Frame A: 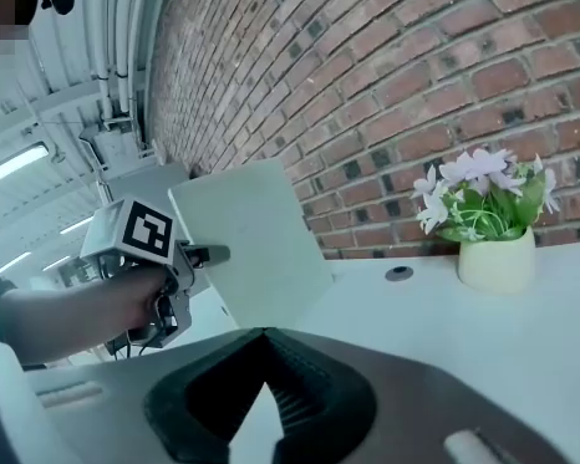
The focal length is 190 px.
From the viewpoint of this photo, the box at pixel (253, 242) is 34 cm away.
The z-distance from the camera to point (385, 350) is 22 cm.
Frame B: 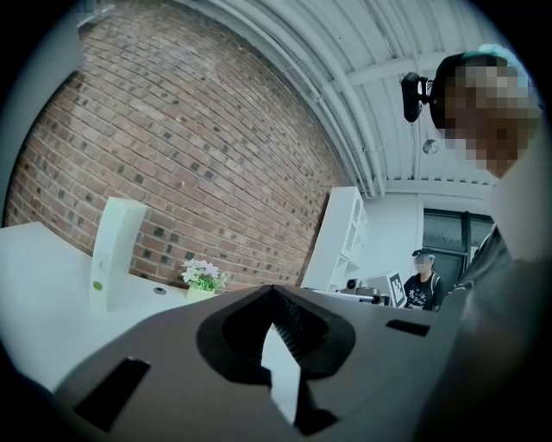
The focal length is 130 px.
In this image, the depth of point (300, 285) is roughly 120 cm.
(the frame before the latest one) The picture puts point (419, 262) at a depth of 37 cm.
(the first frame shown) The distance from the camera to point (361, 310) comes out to 32 cm.
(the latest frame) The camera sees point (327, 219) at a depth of 120 cm.
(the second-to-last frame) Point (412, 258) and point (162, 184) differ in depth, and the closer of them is point (412, 258).
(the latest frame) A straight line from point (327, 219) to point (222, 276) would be 103 cm long.
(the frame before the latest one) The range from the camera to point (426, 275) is 32 cm.
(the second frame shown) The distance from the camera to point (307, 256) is 123 cm.
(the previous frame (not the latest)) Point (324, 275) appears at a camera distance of 44 cm.
